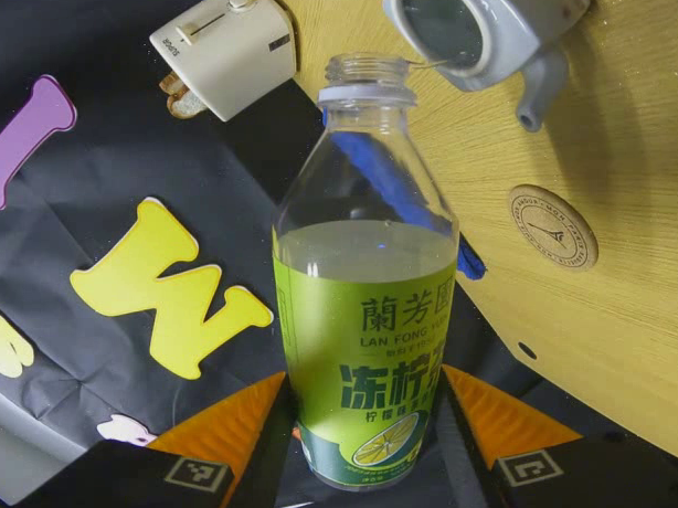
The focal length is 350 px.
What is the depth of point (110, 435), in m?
0.616
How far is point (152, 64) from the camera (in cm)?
48.6
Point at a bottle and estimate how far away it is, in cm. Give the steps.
Pixel: (366, 223)
Edge pixels: (274, 262), (453, 282)
Size in the image = √((453 − 274)² + (282 − 262)²) = 180 px
Real size ≈ 5.4 cm
Depth = focal length × real size / size in the image = 350 × 5.4 / 180 = 10.5 cm
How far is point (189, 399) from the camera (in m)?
0.647
